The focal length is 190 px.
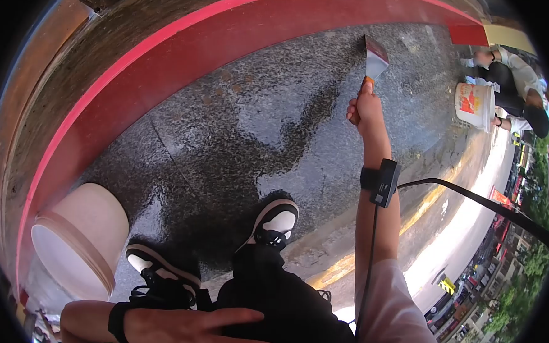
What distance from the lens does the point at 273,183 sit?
0.465 meters

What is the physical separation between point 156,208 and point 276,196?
309 millimetres

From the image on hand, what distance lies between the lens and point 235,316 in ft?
0.370

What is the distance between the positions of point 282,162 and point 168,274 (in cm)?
43.7

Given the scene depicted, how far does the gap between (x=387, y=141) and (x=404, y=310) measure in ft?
0.892

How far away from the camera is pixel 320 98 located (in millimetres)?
416

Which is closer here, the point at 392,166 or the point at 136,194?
the point at 392,166

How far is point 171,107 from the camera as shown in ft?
1.110

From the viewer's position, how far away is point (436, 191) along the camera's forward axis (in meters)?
0.941

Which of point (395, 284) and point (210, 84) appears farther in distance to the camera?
point (210, 84)

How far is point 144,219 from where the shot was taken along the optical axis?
0.399 meters

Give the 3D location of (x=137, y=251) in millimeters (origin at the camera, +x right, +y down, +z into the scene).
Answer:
(-377, 216, 388)

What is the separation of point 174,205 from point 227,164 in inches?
6.62

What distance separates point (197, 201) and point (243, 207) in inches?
4.57

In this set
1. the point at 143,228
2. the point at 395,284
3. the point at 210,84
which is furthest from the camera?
the point at 143,228

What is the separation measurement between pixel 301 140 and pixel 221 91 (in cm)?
21.1

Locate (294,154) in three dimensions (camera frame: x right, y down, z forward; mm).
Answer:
(48, -40, 453)

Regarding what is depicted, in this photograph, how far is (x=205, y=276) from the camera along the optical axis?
1.707 ft

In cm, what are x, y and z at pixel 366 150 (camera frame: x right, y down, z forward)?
(16.8, -4.0, 31.6)

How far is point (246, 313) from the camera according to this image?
117mm

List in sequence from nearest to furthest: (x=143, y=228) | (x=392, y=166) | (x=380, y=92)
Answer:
(x=392, y=166)
(x=143, y=228)
(x=380, y=92)

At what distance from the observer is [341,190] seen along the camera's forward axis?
53.0 cm

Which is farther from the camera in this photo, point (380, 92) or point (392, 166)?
point (380, 92)
